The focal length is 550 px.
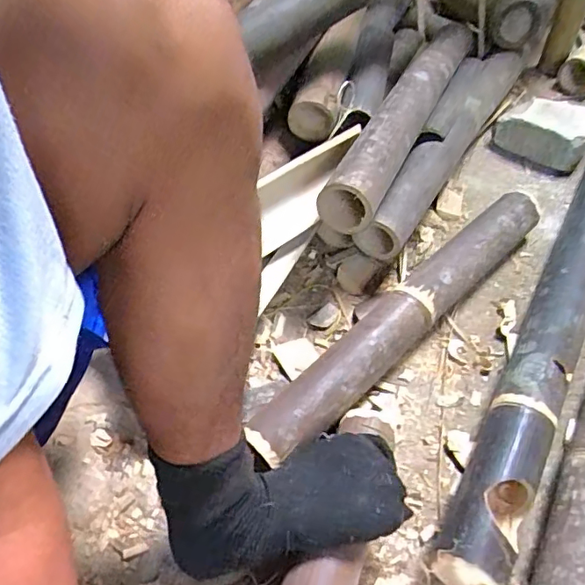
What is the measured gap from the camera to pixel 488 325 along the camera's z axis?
712 millimetres

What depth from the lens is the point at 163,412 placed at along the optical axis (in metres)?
0.379

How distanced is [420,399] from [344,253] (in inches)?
8.82

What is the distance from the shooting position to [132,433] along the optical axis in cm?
59.7

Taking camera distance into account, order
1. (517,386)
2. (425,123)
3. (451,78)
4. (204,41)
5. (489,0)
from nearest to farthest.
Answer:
(204,41), (517,386), (425,123), (451,78), (489,0)

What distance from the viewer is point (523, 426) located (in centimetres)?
55.1

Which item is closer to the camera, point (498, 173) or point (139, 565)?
point (139, 565)

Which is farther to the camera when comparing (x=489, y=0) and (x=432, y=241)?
(x=489, y=0)

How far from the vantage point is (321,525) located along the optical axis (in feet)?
1.532

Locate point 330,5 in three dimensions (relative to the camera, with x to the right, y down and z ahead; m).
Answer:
(0.055, -0.411, 0.794)

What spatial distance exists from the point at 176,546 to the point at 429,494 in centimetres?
26.1

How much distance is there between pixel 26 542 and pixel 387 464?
1.109ft

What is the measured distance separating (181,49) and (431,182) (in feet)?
1.975

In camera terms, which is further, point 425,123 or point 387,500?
point 425,123

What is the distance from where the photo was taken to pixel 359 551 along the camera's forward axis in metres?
0.469

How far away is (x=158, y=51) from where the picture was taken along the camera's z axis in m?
0.253

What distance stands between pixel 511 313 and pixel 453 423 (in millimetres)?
187

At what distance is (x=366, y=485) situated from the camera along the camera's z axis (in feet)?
1.608

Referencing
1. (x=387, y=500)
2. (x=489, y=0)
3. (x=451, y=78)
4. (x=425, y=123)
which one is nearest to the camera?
(x=387, y=500)

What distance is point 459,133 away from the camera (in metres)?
0.843

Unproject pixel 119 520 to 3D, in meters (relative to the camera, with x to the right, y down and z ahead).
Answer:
(-0.173, 0.228, 0.554)

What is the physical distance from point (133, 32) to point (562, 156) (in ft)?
2.743

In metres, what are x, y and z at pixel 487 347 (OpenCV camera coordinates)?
(0.243, 0.069, 0.692)
